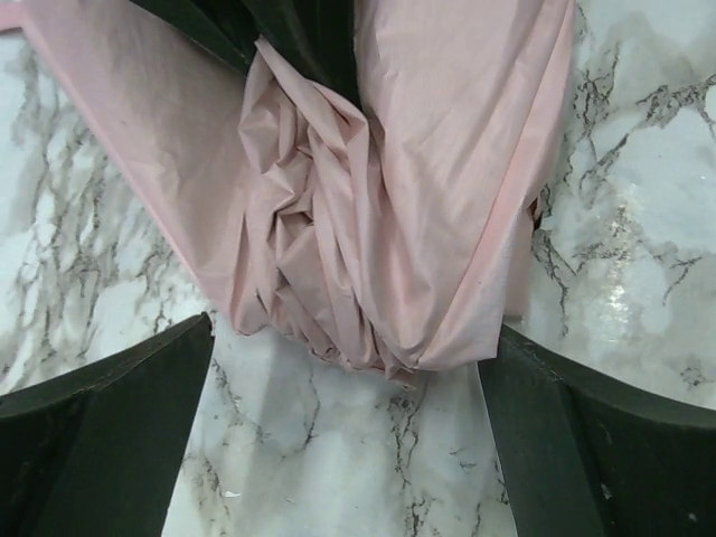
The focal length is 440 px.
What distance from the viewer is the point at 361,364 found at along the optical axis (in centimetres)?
13.5

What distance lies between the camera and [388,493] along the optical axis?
6.27 inches

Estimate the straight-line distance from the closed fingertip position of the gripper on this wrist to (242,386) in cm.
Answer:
6.4

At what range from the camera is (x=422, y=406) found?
16.4 cm

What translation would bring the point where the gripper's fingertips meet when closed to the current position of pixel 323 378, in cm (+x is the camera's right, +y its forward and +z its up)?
(-0.9, 2.8, -2.4)

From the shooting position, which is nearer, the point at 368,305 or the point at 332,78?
the point at 368,305

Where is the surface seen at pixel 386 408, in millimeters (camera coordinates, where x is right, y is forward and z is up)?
(10, 168, -52)

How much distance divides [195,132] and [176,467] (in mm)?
119

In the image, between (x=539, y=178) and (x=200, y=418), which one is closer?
(x=539, y=178)

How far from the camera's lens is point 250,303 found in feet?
0.54

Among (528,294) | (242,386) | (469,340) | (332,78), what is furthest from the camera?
(242,386)

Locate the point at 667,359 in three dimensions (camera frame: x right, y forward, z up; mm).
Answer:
(105, 148, -29)

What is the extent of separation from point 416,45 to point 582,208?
0.290 ft

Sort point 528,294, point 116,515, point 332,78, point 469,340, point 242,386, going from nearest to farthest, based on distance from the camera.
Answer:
1. point 116,515
2. point 469,340
3. point 332,78
4. point 528,294
5. point 242,386

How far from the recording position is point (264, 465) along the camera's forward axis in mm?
174

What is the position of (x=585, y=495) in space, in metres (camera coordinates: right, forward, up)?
(0.040, 0.077, -0.039)

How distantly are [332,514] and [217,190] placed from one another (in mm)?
132

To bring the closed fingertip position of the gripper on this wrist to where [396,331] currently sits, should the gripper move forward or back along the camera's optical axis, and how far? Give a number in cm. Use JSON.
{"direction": "back", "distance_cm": 2.7}

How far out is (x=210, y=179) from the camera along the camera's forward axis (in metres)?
0.17

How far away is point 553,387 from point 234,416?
0.445ft

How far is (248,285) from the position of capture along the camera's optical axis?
0.17 m

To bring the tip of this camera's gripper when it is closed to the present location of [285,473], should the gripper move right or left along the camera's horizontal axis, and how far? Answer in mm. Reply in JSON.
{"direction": "left", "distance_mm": 23}

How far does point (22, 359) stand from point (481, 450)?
0.23 meters

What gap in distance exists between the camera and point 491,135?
0.421ft

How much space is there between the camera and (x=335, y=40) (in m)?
0.14

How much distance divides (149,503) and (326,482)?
0.246 feet

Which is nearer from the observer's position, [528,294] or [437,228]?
[437,228]
